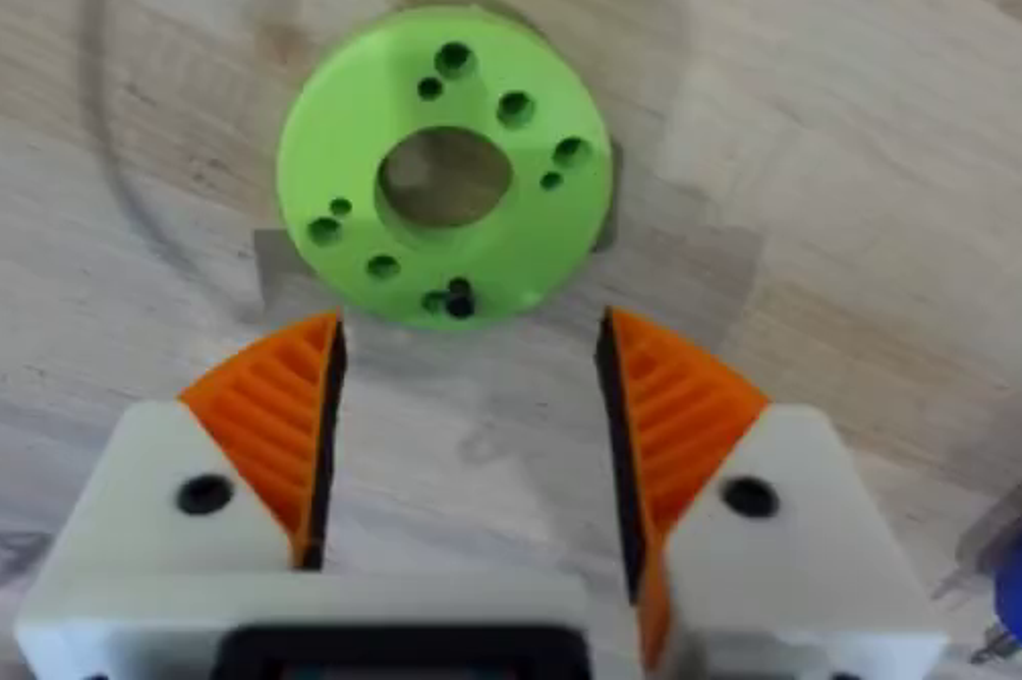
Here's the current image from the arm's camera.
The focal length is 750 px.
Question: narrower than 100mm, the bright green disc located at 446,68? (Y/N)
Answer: Y

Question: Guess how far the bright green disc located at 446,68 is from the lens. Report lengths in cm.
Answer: 18.3cm

